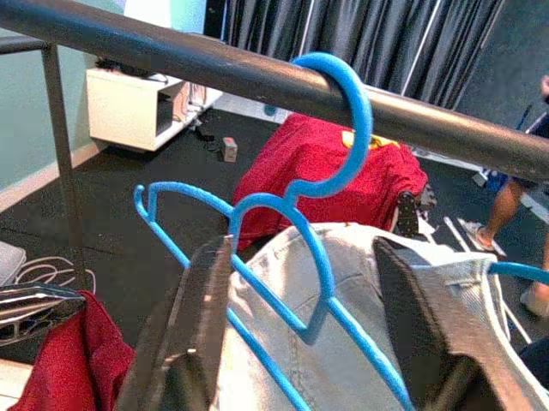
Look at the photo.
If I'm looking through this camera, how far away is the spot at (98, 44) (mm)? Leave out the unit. 132
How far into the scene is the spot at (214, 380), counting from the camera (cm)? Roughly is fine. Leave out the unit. 7
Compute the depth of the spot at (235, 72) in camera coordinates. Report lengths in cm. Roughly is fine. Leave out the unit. 12
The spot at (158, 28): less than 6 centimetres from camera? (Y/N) N
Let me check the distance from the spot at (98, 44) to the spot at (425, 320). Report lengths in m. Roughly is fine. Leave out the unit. 0.14
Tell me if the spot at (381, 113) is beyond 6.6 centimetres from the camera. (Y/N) Y
